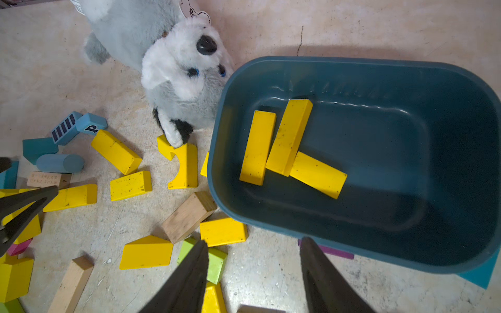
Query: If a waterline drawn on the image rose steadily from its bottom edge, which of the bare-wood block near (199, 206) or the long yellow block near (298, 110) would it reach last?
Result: the long yellow block
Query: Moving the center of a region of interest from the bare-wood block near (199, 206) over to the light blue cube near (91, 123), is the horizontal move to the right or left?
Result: left
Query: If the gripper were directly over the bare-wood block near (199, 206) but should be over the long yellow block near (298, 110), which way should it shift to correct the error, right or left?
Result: right
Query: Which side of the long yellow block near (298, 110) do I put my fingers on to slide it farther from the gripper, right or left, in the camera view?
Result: left
